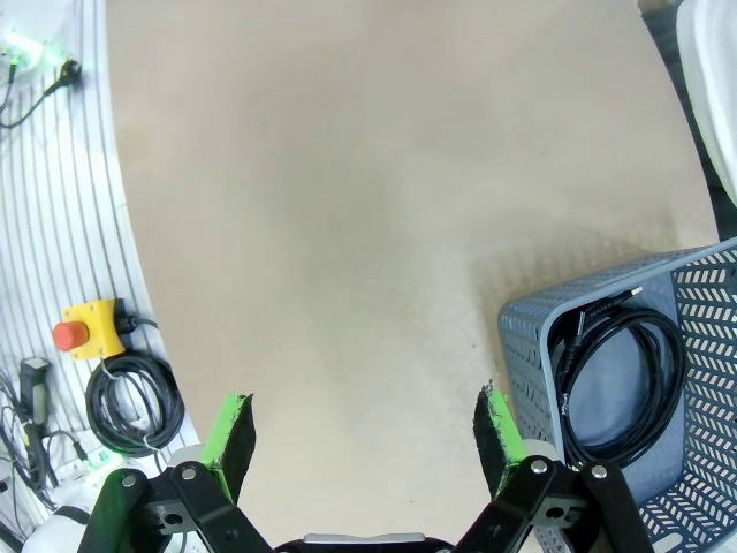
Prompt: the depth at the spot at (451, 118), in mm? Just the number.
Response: 348

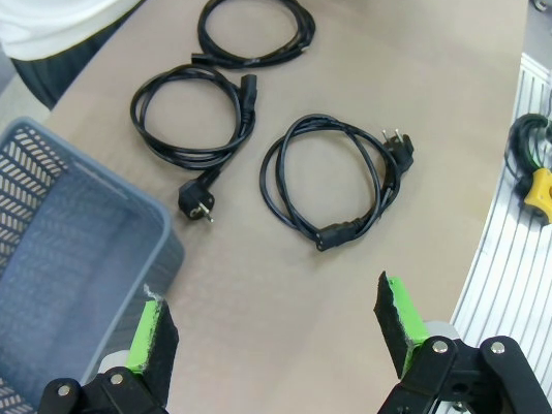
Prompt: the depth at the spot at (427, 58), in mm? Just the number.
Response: 509

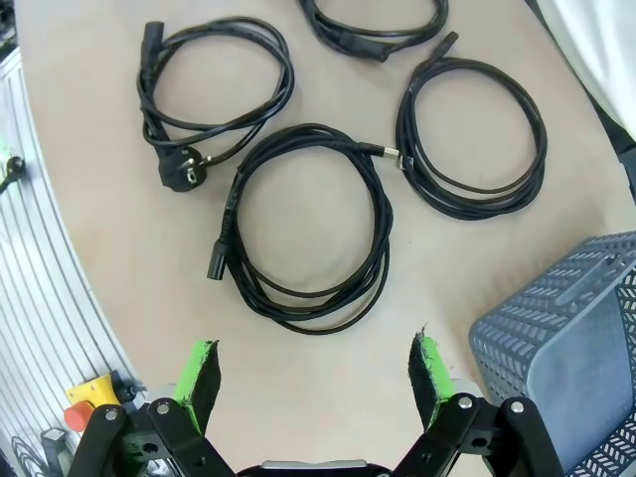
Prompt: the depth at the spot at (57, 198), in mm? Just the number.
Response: 312

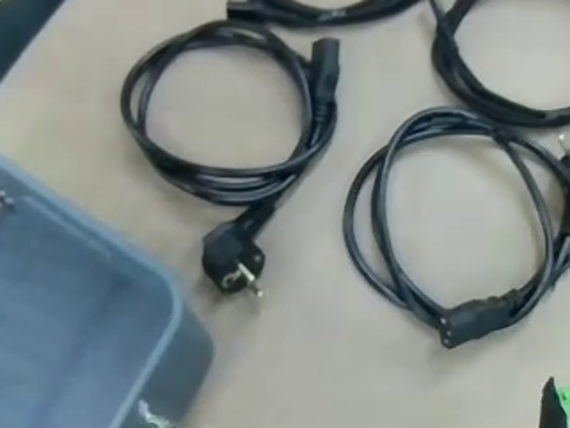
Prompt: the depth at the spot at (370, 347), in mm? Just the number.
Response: 408

